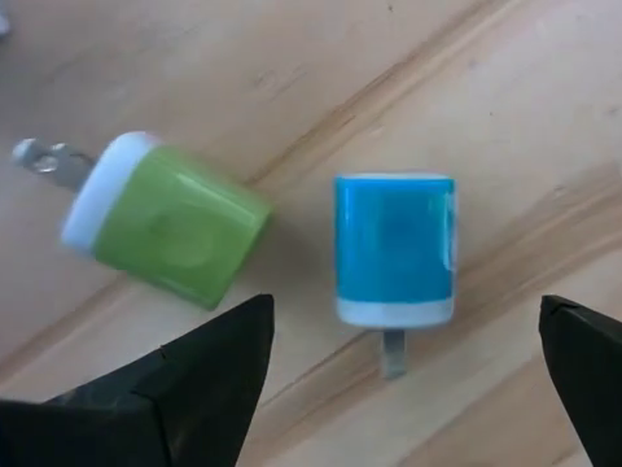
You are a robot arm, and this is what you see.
In its own frame, the gripper should go toward the blue charger block at column 393, row 249 by 0.5 cm left and 2.1 cm up.
The gap from the gripper tips to the green charger block at column 163, row 219 is around 6.2 cm.
